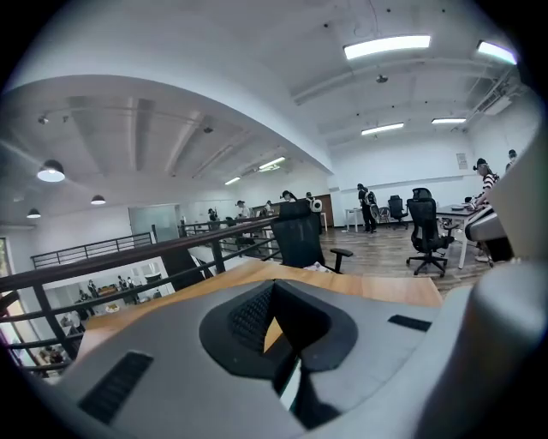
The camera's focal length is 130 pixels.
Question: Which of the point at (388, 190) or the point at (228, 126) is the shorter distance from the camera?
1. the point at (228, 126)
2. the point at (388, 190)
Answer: 1.

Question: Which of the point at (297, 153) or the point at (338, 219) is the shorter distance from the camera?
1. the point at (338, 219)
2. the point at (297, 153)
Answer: 2.

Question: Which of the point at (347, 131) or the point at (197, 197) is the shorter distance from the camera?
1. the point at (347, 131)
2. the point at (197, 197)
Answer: 1.

